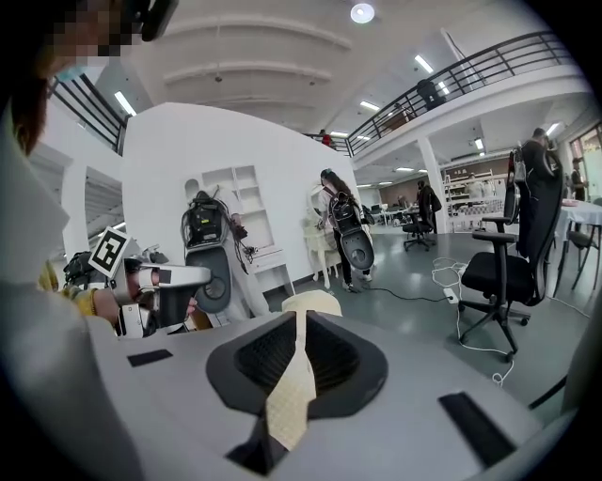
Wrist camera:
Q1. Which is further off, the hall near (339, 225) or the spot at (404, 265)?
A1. spot at (404, 265)

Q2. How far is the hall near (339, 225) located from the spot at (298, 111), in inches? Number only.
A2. 246.9

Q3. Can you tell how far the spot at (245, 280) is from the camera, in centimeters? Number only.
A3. 119.5

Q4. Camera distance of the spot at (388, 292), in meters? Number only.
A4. 1.398

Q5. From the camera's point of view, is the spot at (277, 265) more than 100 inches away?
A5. No

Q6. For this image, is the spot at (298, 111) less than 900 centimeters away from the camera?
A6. Yes

